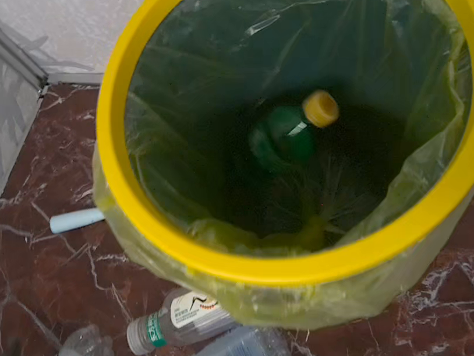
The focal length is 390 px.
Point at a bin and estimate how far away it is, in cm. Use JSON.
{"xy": [271, 265], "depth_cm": 21.9}
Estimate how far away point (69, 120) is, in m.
0.748
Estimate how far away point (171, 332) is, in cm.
47.1
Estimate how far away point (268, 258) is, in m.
0.224
